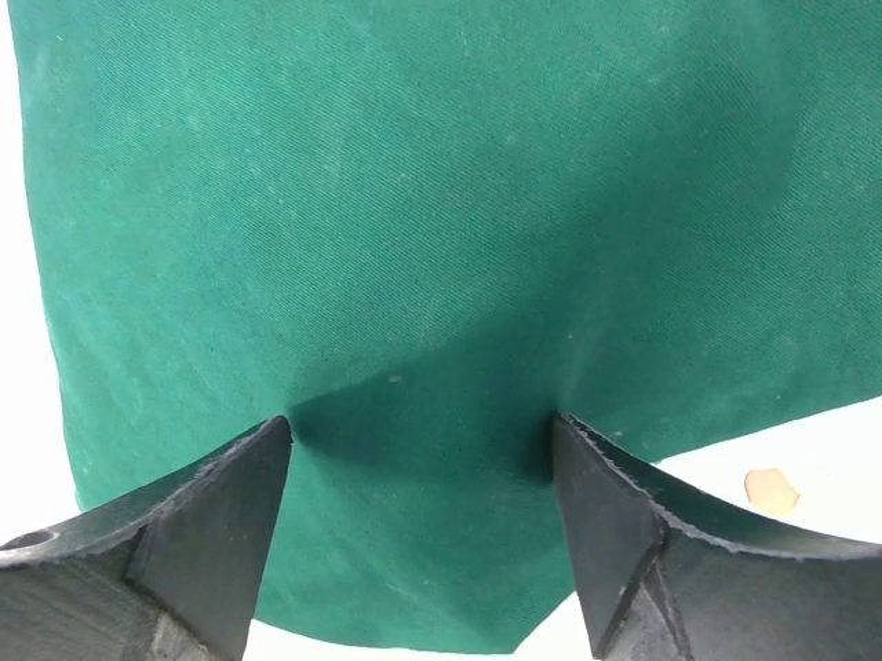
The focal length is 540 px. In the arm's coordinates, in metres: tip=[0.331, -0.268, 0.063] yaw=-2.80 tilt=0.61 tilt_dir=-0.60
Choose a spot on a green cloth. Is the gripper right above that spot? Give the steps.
Green cloth: pixel (415, 227)
Going straight down, the gripper lands at: (420, 423)
Offset right in the picture ~ 0.000 m
Offset up in the picture ~ 0.054 m
Picture right, in the arm's axes = (cos(yaw), sin(yaw)) = (cos(-2.80), sin(-2.80)) = (-0.942, -0.335)
Picture up, in the arm's axes = (-sin(yaw), cos(yaw)) = (0.335, -0.942)
Move = offset right * picture right + offset up * picture up = 0.000 * (-0.942, -0.335) + 0.054 * (0.335, -0.942) = (0.018, -0.051) m
Goal = tip + move = (0.331, -0.268) + (0.018, -0.051) = (0.349, -0.319) m
Distance to move = sqrt(0.018**2 + (-0.051)**2) = 0.054 m
Lined up (within 0.02 m)? 0.054 >= 0.02, so no
